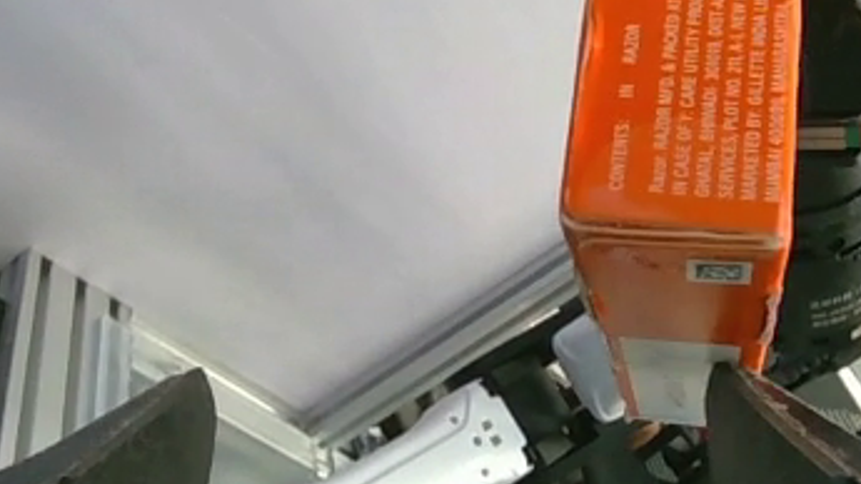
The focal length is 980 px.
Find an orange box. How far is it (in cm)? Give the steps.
Location: (685, 118)
Edge pixels: (581, 35), (796, 48)
Size in the image = sqrt((796 - 581)^2 + (48 - 35)^2) = 215 px
True size: about 2.3 cm
Depth = focal length * true size / size in the image = 980 * 2.3 / 215 = 10.5 cm
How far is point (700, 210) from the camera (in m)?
0.102
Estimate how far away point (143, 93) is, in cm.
61.3
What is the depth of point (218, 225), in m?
0.700
